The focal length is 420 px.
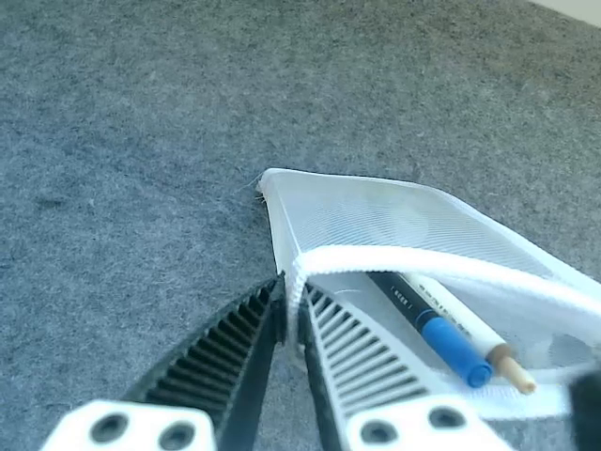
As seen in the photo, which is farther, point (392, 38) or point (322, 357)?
point (392, 38)

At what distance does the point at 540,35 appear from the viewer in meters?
0.381

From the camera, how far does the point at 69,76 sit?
0.321 m

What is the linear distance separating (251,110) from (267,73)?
0.036 m

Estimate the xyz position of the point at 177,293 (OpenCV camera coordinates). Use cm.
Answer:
(-8.3, 4.5, 28.4)

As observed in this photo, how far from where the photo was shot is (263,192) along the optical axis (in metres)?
0.305

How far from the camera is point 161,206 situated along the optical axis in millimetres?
300

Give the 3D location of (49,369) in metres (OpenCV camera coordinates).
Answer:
(-0.156, 0.088, 0.263)

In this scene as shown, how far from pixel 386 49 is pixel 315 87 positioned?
2.88 inches

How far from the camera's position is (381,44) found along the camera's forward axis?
36.0 cm

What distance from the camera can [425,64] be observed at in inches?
14.13

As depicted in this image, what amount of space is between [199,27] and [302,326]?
0.305 metres

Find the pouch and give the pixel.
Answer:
[375, 220]

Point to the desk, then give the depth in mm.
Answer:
(140, 113), 318 mm

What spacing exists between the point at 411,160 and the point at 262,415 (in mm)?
214

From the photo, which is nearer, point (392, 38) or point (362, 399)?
point (362, 399)

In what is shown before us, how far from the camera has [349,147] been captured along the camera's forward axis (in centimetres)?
32.9

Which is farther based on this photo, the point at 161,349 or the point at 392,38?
the point at 392,38

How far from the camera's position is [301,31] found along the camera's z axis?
1.164 feet
